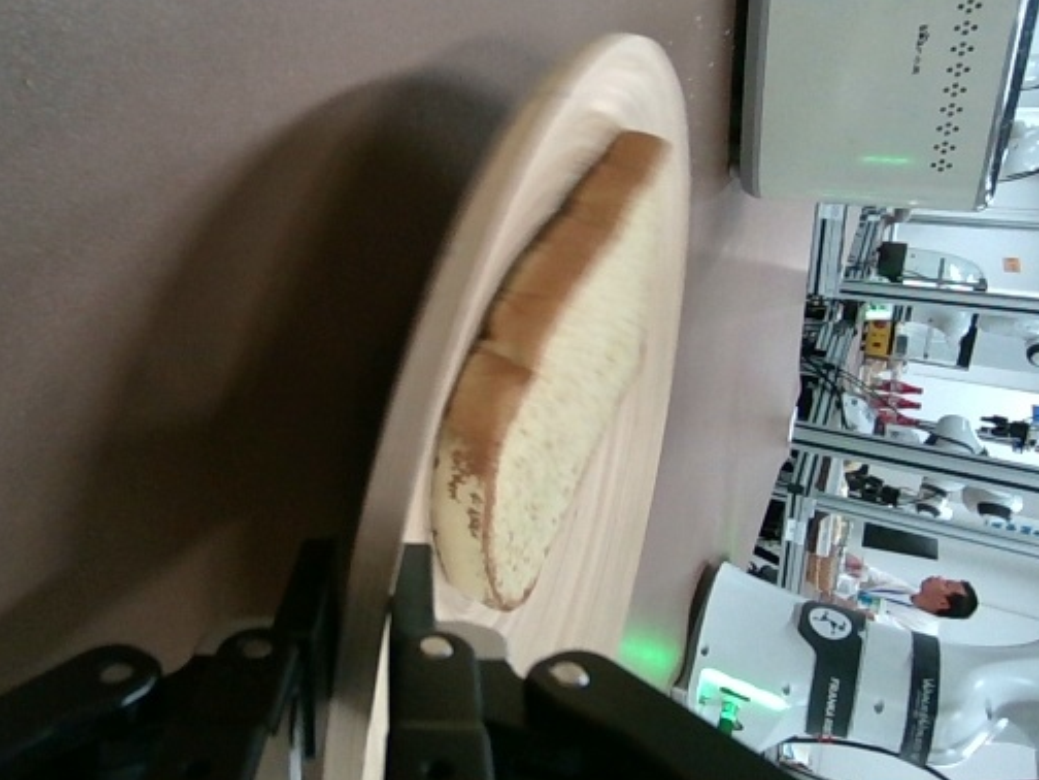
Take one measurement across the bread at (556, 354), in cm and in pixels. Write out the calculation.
Physical size ≈ 14.9 cm
Edge pixels: (452, 584), (655, 137)
Apparent size = sqrt((655 - 452)^2 + (584 - 137)^2) = 491 px
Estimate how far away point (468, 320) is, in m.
0.173
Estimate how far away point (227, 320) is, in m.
0.183
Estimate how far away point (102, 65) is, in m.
0.146
